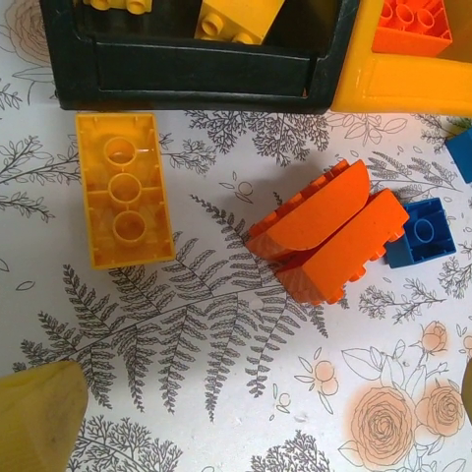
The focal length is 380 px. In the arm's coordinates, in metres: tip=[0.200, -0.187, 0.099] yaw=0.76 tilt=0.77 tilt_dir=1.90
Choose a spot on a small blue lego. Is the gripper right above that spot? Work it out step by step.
Small blue lego: pixel (422, 233)
Going straight down, the gripper lands at: (203, 356)
Error right in the picture: about 0.114 m
Error up in the picture: about 0.060 m
Picture right, in the arm's axes = (cos(yaw), sin(yaw)) = (cos(0.76), sin(0.76)) = (0.725, 0.689)
Picture up, in the arm's axes = (-sin(yaw), cos(yaw)) = (-0.689, 0.725)
Move = error right * picture right + error up * picture up = 0.114 * (0.725, 0.689) + 0.060 * (-0.689, 0.725) = (0.041, 0.122) m
Target = tip + move = (0.200, -0.187) + (0.041, 0.122) = (0.241, -0.065) m
Length of the move = sqrt(0.041^2 + 0.122^2) = 0.129 m
Lined up (within 0.02 m)? 0.129 >= 0.02, so no
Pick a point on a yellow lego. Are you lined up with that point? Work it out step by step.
Yellow lego: pixel (125, 190)
Going straight down, the gripper lands at: (203, 356)
Error right in the picture: about -0.039 m
Error up in the picture: about 0.068 m
Picture right, in the arm's axes = (cos(yaw), sin(yaw)) = (cos(0.76), sin(0.76)) = (0.725, 0.689)
Picture up, in the arm's axes = (-sin(yaw), cos(yaw)) = (-0.689, 0.725)
Move = error right * picture right + error up * picture up = -0.039 * (0.725, 0.689) + 0.068 * (-0.689, 0.725) = (-0.075, 0.022) m
Target = tip + move = (0.200, -0.187) + (-0.075, 0.022) = (0.125, -0.165) m
Length of the move = sqrt((-0.075)^2 + 0.022^2) = 0.078 m
Lined up (within 0.02 m)? 0.078 >= 0.02, so no
